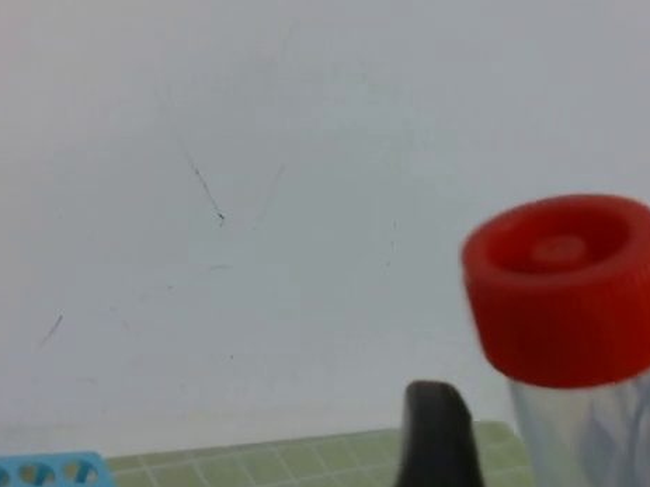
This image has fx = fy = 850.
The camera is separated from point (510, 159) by 79 centimeters.
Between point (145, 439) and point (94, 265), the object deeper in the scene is point (145, 439).
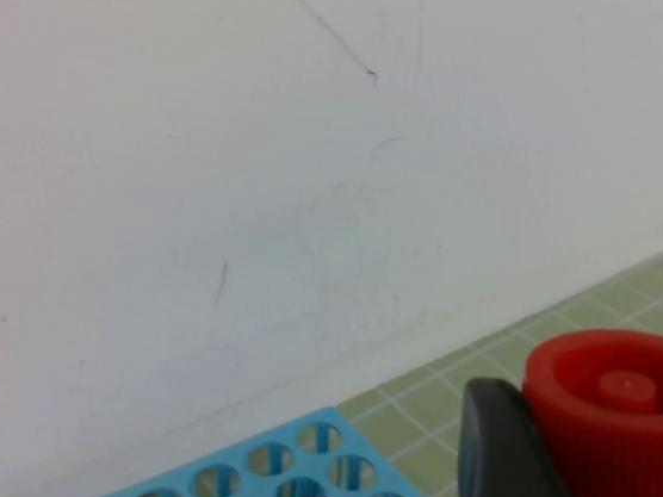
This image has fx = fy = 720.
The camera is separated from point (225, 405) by 46 centimeters.
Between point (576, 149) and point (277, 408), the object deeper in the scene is point (576, 149).
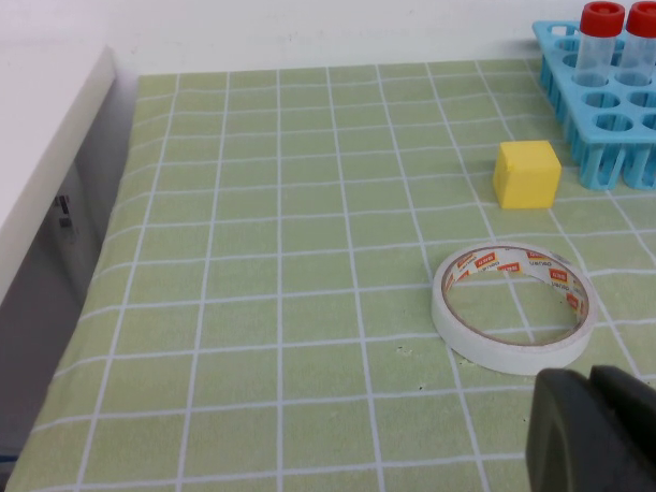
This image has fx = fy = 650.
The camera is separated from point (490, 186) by 55 centimeters.
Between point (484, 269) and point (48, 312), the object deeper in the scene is point (48, 312).
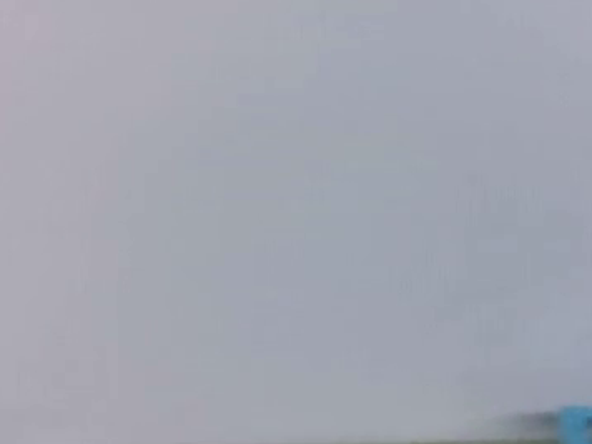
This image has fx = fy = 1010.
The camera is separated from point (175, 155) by 54 centimeters.
